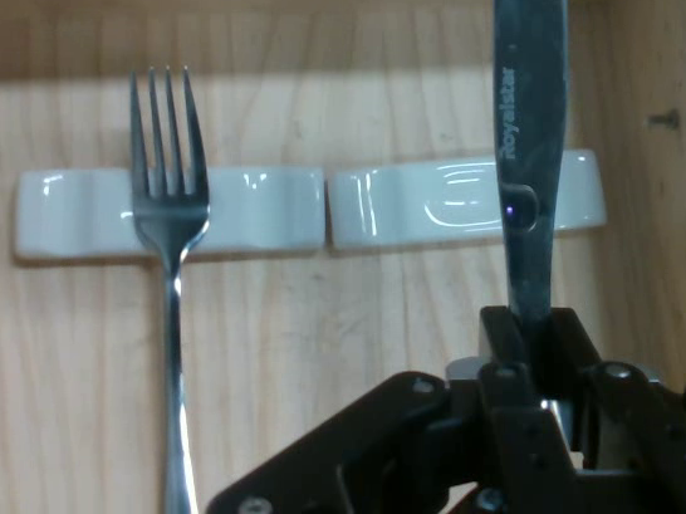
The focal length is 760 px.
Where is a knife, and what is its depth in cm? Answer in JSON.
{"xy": [532, 74], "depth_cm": 16.3}
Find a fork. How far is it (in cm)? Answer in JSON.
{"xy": [171, 205], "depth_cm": 29.1}
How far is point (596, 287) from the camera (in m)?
0.323
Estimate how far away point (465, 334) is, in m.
0.312
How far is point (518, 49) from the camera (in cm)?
16.3
